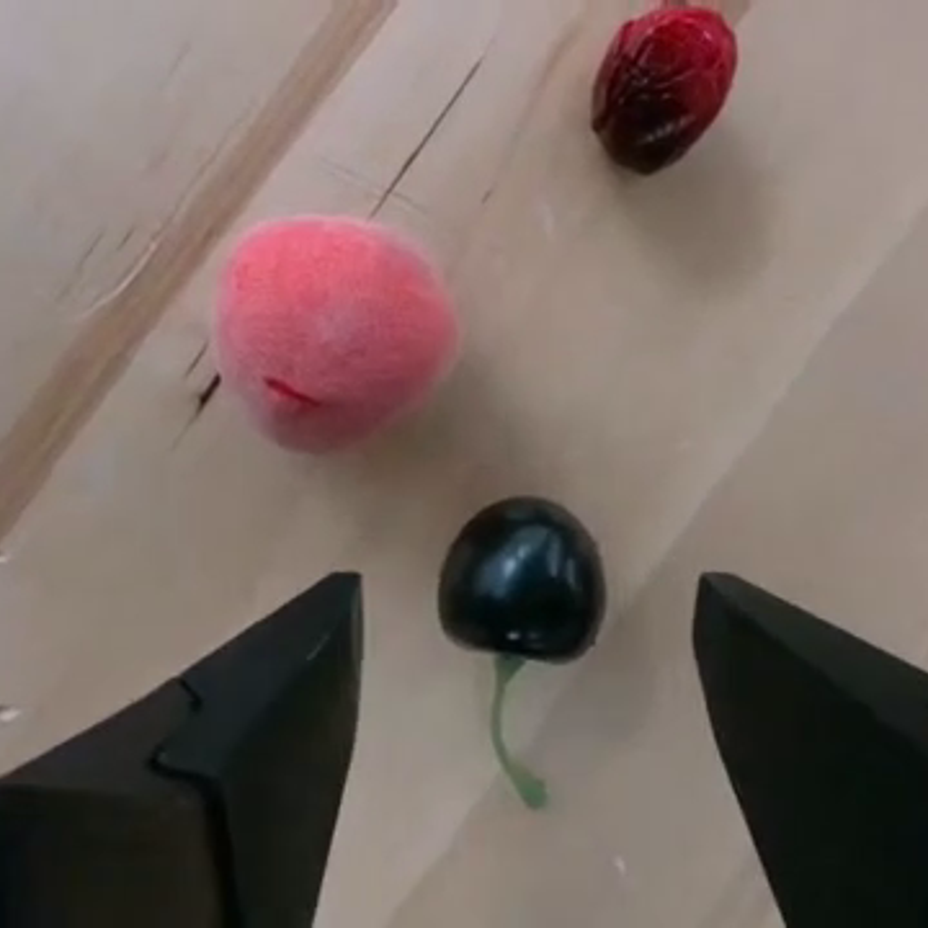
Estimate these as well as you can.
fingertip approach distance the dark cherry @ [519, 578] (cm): 1.2
